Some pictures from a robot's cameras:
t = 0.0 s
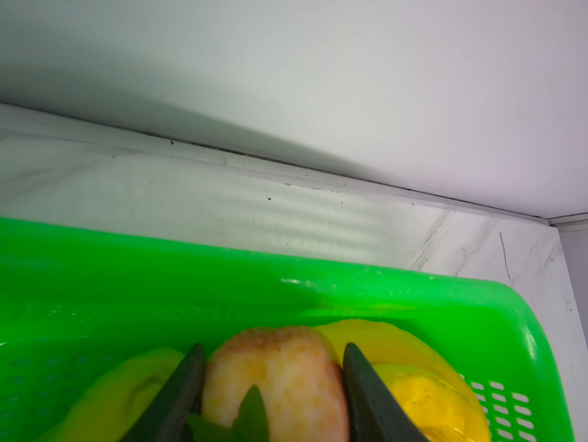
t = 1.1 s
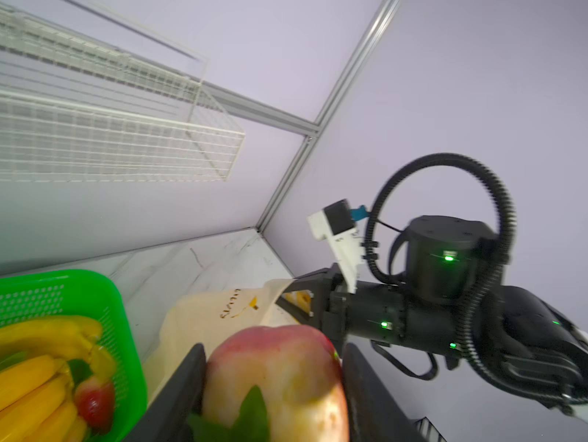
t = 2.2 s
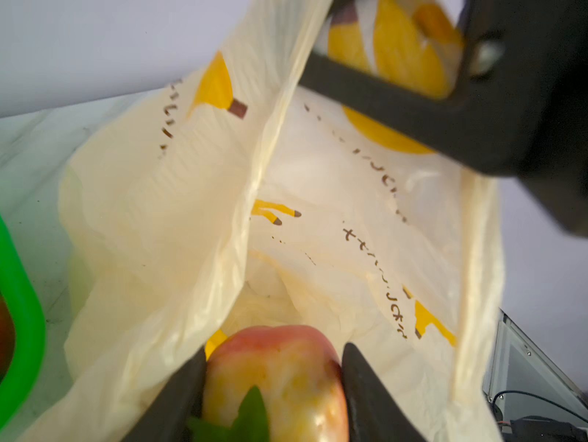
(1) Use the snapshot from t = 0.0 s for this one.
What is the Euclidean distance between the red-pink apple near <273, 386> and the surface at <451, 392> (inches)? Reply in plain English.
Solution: About 5.7 inches apart.
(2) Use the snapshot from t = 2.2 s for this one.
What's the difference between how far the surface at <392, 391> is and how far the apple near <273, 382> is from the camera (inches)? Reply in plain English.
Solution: That's about 6.7 inches.
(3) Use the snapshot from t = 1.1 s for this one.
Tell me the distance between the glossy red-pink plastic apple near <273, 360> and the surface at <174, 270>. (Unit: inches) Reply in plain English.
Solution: About 23.5 inches, straight-line.
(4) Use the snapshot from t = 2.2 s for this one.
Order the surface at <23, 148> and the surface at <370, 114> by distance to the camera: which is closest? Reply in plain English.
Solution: The closer one is the surface at <370, 114>.
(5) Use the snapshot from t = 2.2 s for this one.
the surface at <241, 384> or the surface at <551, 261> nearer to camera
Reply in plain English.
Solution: The surface at <241, 384> is closer to the camera.
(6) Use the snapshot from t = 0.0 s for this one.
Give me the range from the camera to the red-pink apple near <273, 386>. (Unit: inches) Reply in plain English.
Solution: Depth: 3.0 inches.
